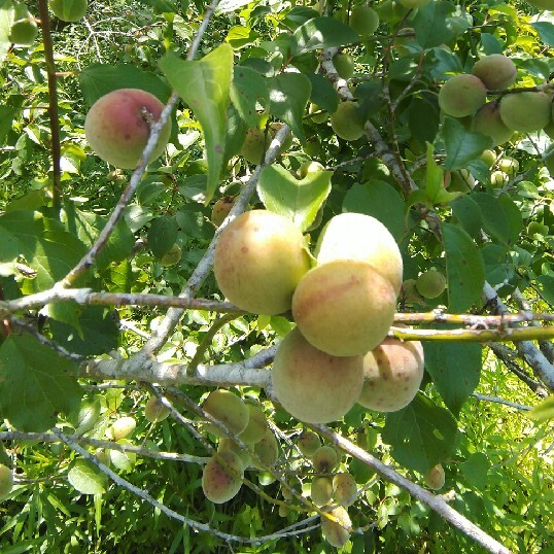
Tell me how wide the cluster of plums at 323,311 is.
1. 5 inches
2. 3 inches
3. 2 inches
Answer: 3
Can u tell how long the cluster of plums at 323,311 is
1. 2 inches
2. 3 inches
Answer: 2
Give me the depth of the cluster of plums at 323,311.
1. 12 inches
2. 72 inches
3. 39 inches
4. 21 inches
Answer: 1
